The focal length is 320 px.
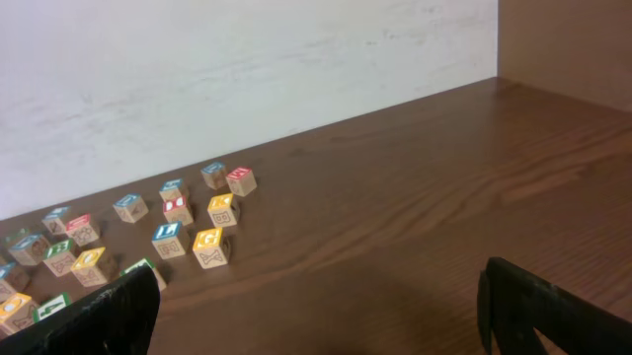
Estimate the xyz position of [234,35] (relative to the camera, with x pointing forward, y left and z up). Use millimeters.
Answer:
(526, 129, 233)

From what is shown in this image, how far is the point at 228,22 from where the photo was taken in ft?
1.691

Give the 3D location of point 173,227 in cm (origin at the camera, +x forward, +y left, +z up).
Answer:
(38.4, 16.8, -6.2)

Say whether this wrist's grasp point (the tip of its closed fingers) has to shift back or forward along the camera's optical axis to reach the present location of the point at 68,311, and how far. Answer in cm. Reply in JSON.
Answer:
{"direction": "back", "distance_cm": 2.8}

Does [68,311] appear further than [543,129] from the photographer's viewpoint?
No

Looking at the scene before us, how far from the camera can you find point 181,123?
0.570 meters

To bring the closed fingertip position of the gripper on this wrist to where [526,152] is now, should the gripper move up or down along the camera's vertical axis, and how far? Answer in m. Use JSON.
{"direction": "up", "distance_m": 0.066}

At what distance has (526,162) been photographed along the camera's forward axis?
1.332ft

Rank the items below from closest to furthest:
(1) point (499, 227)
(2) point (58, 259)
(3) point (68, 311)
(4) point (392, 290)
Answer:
(3) point (68, 311)
(4) point (392, 290)
(1) point (499, 227)
(2) point (58, 259)

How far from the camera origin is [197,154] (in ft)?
1.974

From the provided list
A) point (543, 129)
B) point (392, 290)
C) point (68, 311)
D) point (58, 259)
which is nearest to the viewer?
point (68, 311)

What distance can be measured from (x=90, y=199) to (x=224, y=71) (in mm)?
333

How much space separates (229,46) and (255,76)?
0.063 m

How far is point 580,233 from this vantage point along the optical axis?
29.6cm

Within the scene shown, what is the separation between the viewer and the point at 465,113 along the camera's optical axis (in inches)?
21.97

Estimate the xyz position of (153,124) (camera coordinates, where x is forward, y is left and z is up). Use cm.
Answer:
(55.9, 27.9, 9.0)

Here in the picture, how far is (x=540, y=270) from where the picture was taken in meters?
0.272

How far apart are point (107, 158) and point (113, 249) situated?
21.8 centimetres

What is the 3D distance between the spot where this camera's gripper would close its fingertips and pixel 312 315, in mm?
205

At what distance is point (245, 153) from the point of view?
600 mm

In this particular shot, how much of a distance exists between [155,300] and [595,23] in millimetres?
648

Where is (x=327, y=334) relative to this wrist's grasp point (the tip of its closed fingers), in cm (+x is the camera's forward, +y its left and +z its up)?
(16.7, -1.2, -9.5)

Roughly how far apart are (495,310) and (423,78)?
2.044 feet

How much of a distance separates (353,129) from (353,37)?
0.536 feet

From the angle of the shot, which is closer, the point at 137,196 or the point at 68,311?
the point at 68,311

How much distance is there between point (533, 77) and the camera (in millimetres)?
588

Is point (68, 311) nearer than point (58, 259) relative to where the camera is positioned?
Yes
